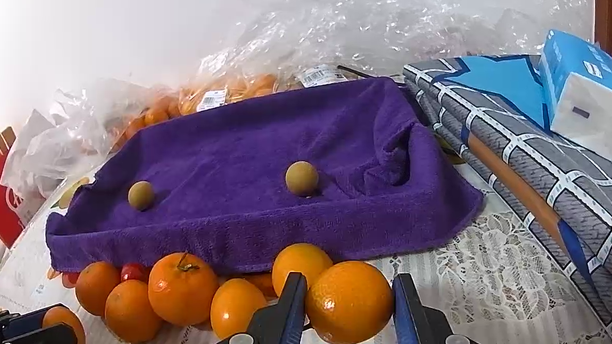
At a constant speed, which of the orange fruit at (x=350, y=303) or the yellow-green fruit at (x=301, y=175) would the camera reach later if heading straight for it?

the yellow-green fruit

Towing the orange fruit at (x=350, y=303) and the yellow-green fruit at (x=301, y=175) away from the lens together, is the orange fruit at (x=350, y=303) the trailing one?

yes

